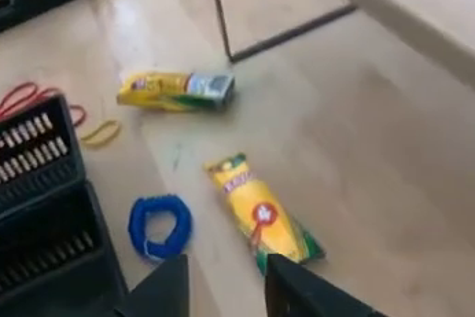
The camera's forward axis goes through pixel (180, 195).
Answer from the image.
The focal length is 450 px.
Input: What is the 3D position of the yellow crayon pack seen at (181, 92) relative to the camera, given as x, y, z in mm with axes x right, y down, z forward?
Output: 0, -83, 361
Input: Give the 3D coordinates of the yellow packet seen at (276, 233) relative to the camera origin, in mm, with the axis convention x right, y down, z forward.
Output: 54, 22, 255
